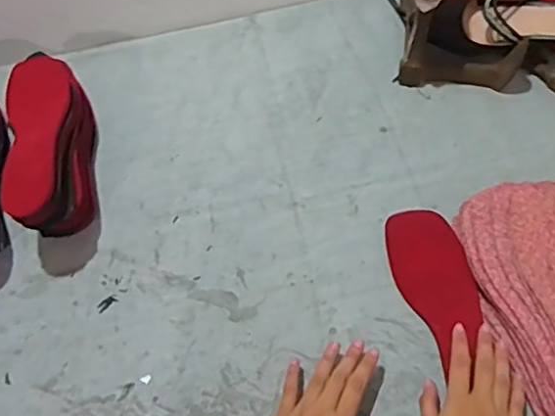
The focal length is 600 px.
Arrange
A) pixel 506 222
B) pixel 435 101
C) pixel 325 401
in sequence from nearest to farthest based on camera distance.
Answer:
pixel 325 401
pixel 506 222
pixel 435 101

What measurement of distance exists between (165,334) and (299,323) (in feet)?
0.472

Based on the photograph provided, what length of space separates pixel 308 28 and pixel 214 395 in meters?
0.519

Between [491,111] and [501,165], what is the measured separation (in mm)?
86

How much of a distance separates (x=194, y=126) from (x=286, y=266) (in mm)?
234

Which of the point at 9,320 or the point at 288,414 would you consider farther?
the point at 9,320

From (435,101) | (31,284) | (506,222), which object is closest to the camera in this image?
(506,222)

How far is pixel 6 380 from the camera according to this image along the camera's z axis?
0.660m

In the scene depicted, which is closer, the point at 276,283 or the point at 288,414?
the point at 288,414

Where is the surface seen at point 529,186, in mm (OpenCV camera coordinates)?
(277, -24, 644)

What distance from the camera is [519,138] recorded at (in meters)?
0.747

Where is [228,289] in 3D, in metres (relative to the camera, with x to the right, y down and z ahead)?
(-0.053, 0.089, 0.684)

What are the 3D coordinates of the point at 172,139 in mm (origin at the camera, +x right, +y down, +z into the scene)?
(-135, -91, 784)

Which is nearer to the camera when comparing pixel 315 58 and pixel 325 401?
pixel 325 401

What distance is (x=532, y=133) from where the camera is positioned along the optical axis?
74.9 cm

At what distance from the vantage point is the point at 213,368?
2.119ft

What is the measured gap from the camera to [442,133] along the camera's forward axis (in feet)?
2.487

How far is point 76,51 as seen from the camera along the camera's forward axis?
870mm

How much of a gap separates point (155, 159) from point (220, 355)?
0.878ft

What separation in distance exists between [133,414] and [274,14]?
1.872ft

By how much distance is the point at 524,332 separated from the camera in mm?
596

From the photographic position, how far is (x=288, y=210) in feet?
2.367

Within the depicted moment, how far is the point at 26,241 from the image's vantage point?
0.730 m
